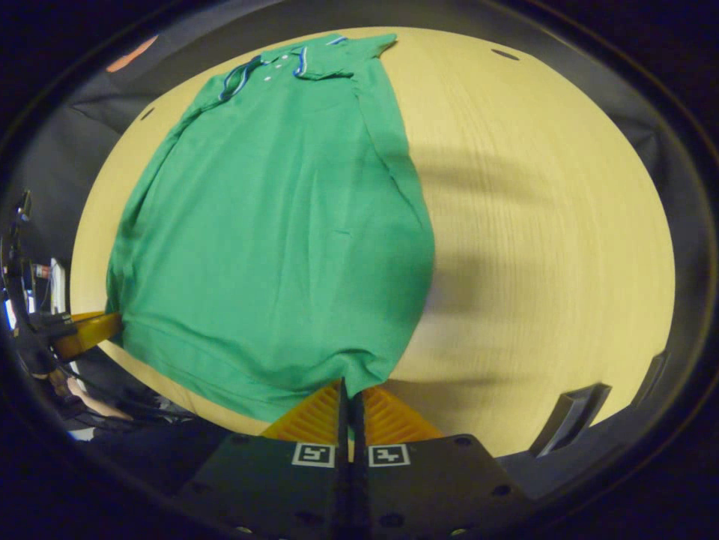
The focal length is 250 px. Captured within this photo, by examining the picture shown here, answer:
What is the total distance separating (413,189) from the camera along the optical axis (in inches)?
5.27

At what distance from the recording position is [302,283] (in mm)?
137

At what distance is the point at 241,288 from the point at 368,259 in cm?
8.6

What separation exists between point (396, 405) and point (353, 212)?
0.121m

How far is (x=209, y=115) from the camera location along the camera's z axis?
0.179 meters

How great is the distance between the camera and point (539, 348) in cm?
11.0

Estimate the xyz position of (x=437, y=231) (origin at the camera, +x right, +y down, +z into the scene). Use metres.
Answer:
(0.045, -0.025, 0.131)

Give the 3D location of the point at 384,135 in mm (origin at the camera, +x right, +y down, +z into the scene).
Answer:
(18, -106, 142)

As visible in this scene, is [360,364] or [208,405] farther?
[208,405]

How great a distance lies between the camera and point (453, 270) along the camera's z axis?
0.127 metres

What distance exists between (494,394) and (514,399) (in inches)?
0.74

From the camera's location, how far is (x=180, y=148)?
179 millimetres

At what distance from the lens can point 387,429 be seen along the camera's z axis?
0.079m

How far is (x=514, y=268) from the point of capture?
120 millimetres

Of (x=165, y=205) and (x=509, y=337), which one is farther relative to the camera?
(x=165, y=205)

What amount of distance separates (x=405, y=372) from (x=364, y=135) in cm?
17.6

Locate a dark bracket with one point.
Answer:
(571,416)

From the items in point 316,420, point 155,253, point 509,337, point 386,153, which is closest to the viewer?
point 316,420
